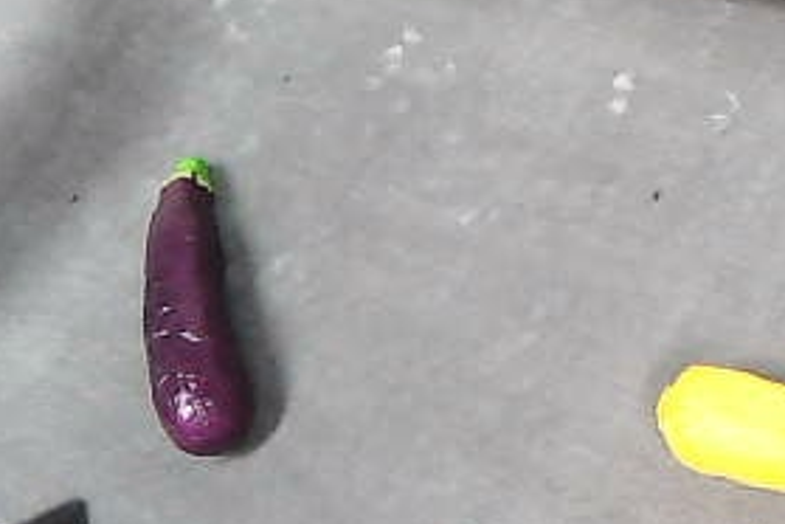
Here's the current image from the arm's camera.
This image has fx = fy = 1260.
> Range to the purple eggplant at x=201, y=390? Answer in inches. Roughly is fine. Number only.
20
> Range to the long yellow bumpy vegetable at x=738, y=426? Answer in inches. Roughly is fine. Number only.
18
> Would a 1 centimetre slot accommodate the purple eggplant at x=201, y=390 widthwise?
No
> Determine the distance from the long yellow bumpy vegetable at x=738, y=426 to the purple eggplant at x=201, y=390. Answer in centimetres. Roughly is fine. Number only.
22
